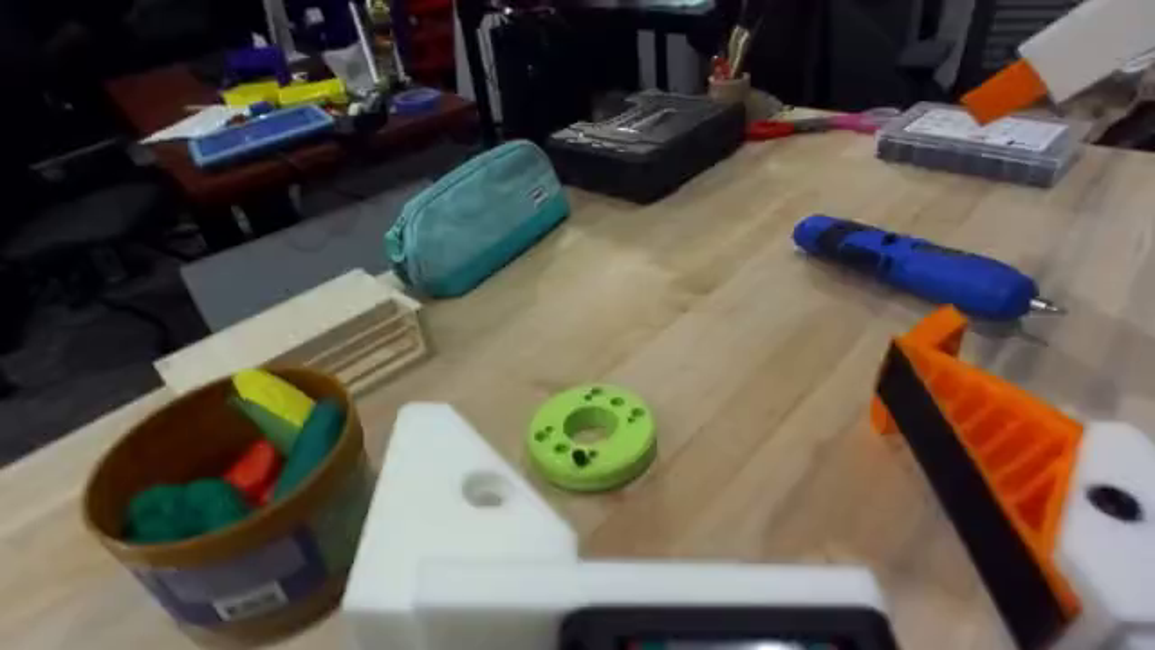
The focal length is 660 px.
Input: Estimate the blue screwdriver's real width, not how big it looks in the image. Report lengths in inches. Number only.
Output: 1.8
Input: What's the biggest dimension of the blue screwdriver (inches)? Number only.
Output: 8.1
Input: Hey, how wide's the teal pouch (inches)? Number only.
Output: 4.3
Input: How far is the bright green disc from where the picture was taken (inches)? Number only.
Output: 18.3
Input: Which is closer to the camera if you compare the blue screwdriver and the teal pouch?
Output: blue screwdriver
